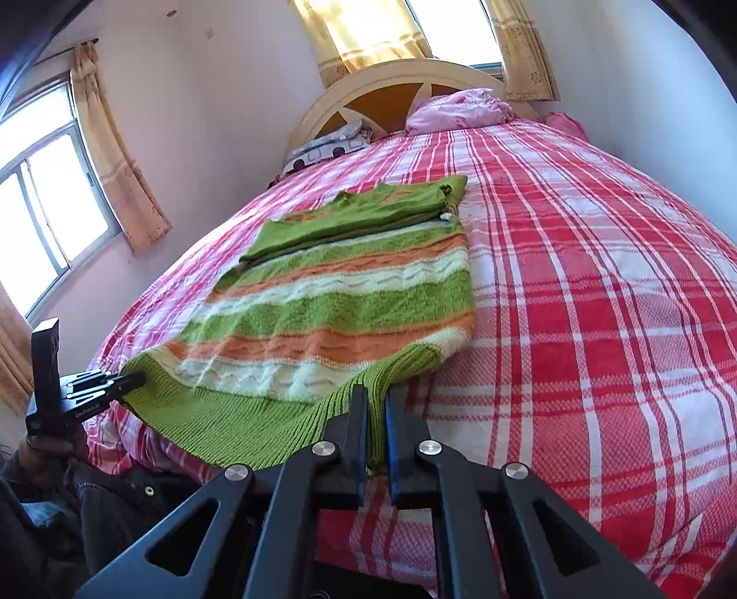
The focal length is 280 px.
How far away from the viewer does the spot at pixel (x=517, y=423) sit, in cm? I'd estimate 13.6 cm.
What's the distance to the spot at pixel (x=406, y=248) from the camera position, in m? Somewhere near 0.317 m.
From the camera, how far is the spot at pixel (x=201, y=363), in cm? I'd estimate 28.9 cm.
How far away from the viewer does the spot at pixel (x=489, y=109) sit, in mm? The spot at pixel (x=489, y=109) sits about 1022 mm away.
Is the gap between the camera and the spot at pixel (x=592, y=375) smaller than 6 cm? No.
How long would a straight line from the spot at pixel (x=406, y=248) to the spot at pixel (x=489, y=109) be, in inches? That's roughly 51.0 in.
